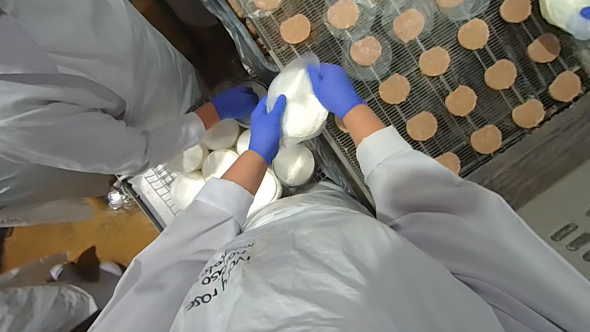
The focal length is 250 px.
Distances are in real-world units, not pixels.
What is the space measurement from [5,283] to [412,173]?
5.574 ft

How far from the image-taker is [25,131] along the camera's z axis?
0.35 metres

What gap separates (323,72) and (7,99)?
1.489 ft

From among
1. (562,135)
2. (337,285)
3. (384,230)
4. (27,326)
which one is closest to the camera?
(337,285)

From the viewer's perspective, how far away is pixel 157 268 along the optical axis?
32.4 centimetres

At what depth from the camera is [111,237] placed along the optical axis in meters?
1.61

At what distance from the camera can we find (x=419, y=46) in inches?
23.71

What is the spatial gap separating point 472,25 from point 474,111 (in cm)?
20.1

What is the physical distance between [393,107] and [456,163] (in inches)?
7.88

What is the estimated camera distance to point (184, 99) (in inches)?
31.31

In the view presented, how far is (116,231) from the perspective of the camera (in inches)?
63.55

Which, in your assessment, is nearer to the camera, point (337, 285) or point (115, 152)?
point (337, 285)

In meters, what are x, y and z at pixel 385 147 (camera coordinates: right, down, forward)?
(0.149, -0.031, 0.414)

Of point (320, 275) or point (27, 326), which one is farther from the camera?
point (27, 326)

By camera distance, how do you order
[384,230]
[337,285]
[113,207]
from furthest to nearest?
1. [113,207]
2. [384,230]
3. [337,285]

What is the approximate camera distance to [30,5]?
0.35m

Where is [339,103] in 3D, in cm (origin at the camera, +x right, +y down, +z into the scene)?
(8.0, -11.3, 45.3)

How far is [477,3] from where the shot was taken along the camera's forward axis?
0.59 metres

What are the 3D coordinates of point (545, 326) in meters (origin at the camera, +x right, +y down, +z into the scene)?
(0.163, 0.105, 0.163)

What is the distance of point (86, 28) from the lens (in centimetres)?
40.5

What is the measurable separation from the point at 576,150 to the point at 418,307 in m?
0.48

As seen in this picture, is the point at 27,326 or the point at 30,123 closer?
the point at 30,123

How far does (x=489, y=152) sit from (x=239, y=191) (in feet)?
1.95
